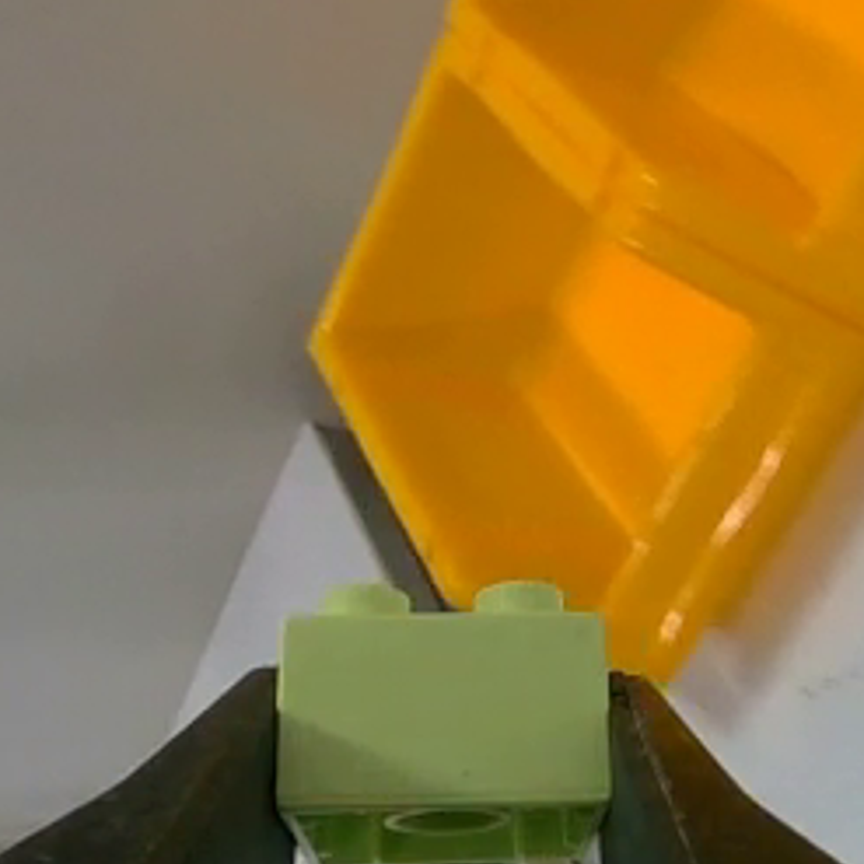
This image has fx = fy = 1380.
The real width of the green lego near (x=438, y=732) is roughly 31mm.
Seen from the camera, the green lego near (x=438, y=732) lies at a depth of 129mm.
